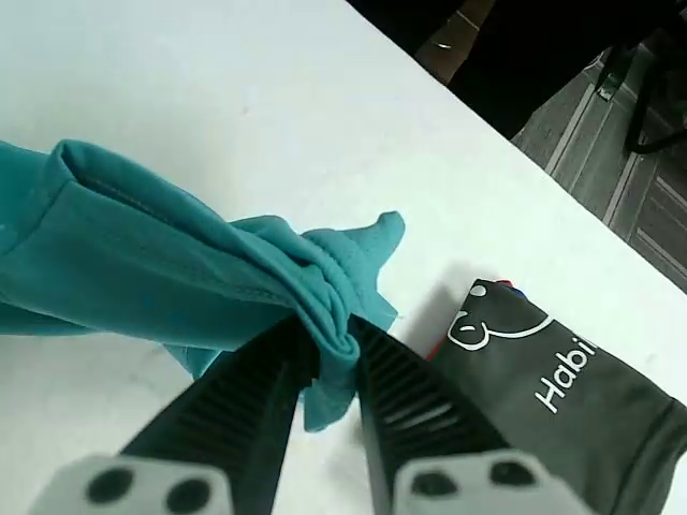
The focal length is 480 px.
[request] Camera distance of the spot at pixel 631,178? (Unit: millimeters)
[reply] Approx. 1489 millimeters
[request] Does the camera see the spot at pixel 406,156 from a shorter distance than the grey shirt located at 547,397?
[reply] No
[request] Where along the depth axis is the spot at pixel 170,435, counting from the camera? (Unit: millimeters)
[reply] Approx. 86 millimeters
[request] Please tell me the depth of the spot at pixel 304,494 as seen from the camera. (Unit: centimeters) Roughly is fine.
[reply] Approx. 30 centimeters
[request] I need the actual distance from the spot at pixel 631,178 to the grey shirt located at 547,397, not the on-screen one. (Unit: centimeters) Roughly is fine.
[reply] Approx. 142 centimeters
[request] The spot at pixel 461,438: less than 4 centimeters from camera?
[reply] No
